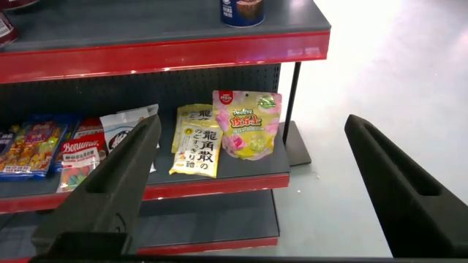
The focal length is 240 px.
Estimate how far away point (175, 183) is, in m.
0.66
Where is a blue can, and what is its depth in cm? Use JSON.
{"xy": [243, 12], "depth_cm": 32.5}
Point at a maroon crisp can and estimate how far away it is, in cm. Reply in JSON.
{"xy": [12, 35], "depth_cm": 33.8}
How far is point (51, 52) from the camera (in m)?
0.32
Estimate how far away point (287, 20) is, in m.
0.35
